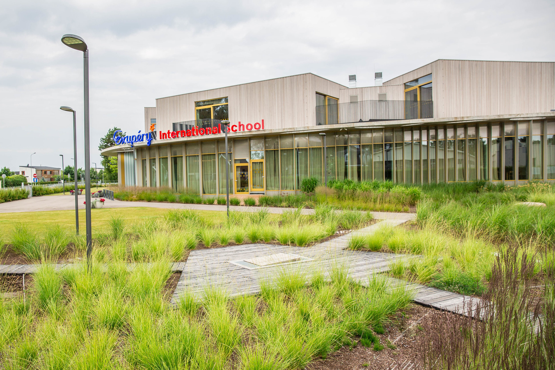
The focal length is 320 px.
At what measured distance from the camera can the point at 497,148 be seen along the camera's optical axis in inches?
774

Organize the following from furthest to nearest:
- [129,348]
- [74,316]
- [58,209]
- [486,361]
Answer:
[58,209] → [74,316] → [129,348] → [486,361]

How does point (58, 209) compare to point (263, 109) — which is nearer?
point (58, 209)

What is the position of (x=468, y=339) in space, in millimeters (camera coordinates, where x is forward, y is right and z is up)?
(2002, 1181, -959)

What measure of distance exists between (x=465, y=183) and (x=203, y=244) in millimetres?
14191

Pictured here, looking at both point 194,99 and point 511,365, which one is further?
point 194,99

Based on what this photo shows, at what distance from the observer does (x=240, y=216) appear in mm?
9422

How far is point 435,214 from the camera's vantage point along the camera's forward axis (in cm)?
782

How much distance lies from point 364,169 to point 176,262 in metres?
16.6

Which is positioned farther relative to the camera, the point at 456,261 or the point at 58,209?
the point at 58,209

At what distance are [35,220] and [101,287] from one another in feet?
35.0

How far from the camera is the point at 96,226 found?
9.96 m

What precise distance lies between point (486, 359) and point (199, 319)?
2.48 meters

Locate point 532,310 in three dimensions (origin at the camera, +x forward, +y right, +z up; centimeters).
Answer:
(304, 240, -118)

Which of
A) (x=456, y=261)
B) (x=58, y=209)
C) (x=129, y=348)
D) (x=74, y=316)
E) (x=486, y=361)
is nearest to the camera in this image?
(x=486, y=361)

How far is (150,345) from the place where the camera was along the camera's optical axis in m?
2.53

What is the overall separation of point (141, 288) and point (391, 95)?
956 inches

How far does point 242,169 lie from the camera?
23.0 metres

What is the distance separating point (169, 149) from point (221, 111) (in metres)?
5.11

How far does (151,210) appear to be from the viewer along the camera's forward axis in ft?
51.3

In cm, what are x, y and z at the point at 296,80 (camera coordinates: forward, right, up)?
(2192, 130, 711)

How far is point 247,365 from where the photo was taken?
7.82 ft

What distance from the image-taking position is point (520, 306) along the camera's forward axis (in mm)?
2090
